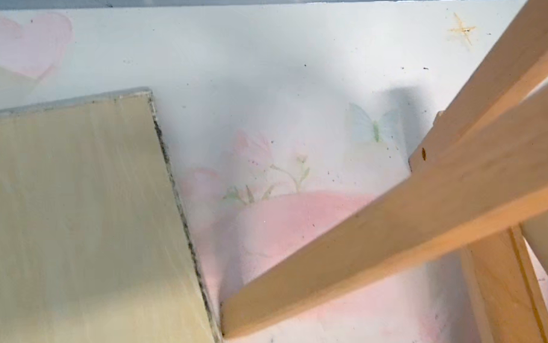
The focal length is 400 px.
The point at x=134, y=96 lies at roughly 27cm from the camera.
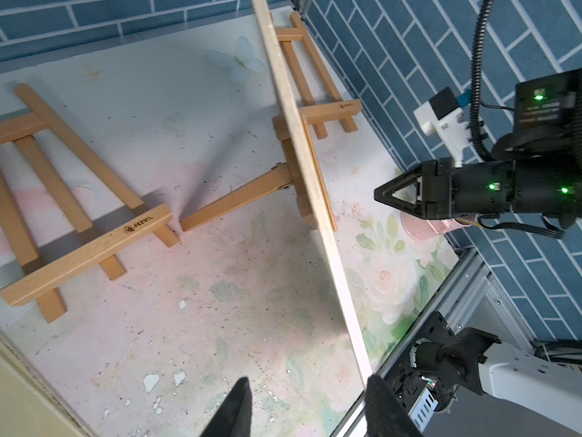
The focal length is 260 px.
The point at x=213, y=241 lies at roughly 44cm from the camera.
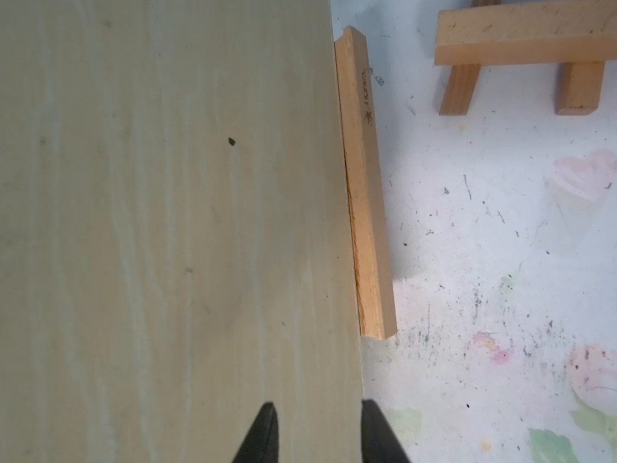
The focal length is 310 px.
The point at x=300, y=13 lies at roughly 20cm from the camera.
